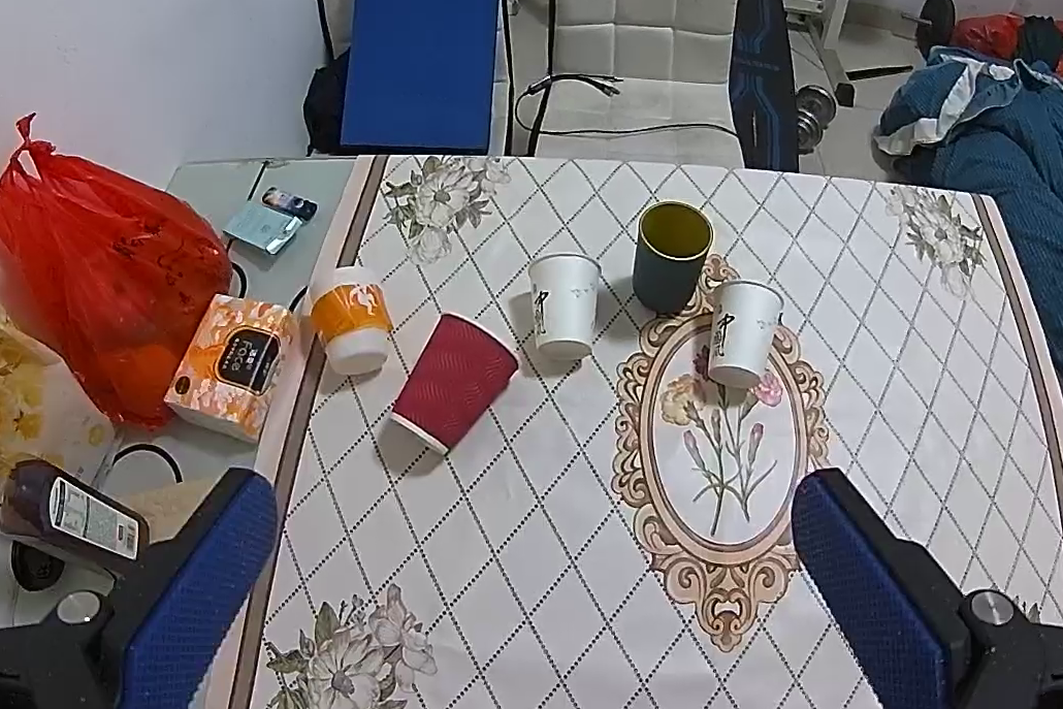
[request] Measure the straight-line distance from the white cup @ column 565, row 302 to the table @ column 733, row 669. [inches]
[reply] 14.0 inches
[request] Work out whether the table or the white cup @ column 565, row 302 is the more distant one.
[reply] The white cup
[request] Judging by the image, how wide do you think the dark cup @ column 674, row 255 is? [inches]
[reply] 2.5 inches
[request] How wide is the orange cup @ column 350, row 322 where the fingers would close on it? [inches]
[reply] 2.8 inches
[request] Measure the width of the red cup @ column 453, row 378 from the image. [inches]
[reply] 2.9 inches
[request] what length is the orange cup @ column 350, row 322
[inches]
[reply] 4.0 inches
